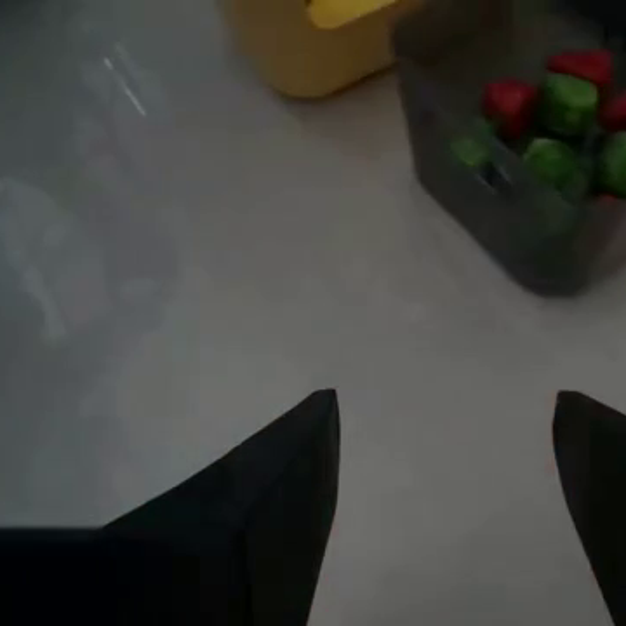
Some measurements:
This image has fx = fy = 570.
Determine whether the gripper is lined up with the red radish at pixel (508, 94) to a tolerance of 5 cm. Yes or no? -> no
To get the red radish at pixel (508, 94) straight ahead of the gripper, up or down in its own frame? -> up
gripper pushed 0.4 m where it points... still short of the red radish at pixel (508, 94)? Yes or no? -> no
